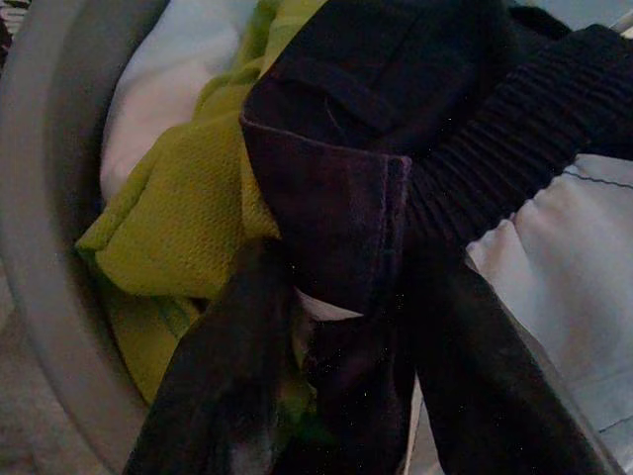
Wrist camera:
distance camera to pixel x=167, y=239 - 94 millimetres
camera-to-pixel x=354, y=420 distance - 91 millimetres
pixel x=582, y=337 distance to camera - 91 millimetres
